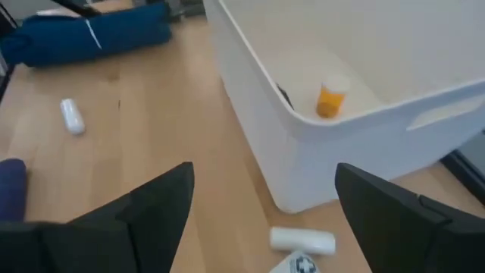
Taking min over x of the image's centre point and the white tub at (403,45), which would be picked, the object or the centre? The centre
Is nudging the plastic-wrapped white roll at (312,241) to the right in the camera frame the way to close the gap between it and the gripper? No
